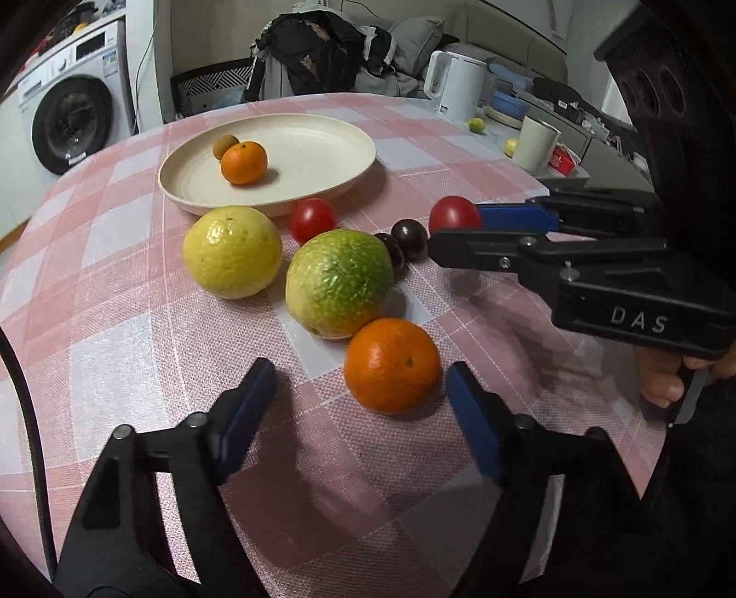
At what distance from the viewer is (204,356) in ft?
0.41

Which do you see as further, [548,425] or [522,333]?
[522,333]

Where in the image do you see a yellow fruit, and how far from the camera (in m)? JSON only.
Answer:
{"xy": [232, 252], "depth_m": 0.117}

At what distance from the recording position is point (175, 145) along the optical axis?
28.0cm

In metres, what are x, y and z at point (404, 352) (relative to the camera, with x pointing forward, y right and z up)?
(0.104, 0.017, -0.024)

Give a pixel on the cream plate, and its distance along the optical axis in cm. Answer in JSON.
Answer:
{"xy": [322, 152], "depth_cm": 26.0}

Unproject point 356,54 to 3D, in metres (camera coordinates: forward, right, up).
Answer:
(0.870, -0.014, 0.954)

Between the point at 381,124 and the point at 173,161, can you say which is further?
the point at 381,124

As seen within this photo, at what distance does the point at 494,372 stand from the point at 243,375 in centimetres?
12.9

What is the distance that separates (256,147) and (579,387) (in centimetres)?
29.5

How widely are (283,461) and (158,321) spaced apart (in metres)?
0.10

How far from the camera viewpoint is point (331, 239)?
0.388 feet

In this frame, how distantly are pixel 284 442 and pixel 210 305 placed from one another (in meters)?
0.09

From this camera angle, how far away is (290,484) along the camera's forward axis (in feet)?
0.31

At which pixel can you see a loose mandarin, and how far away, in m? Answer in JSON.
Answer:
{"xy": [392, 365], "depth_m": 0.101}

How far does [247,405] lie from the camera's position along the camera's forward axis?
8.3 centimetres

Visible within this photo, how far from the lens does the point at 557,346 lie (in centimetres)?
15.0

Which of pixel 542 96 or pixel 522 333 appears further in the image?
pixel 542 96

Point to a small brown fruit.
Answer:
[226, 146]

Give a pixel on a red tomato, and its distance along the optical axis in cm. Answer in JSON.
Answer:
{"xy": [313, 219], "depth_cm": 15.8}

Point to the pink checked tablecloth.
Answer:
(115, 350)

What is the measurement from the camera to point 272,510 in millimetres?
84

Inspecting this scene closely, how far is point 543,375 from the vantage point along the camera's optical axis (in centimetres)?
13.6
